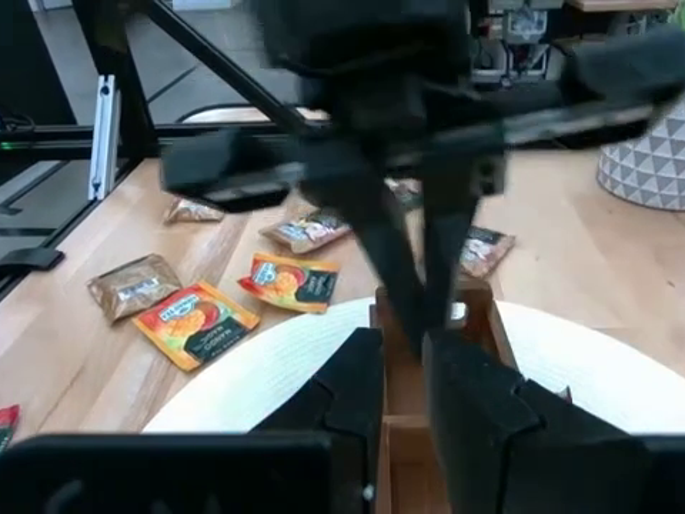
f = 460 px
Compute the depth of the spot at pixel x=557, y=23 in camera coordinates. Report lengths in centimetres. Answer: The spot at pixel x=557, y=23 sits about 178.9 centimetres away.
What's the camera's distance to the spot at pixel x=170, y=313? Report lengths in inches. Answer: It's roughly 14.3 inches from the lens.
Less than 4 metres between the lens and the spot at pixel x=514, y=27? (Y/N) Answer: Y
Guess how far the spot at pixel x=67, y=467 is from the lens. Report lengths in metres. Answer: The spot at pixel x=67, y=467 sits about 0.036 metres away.
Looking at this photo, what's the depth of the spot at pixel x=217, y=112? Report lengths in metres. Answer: Around 0.719 metres.
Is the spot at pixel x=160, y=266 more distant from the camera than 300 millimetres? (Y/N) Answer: Y
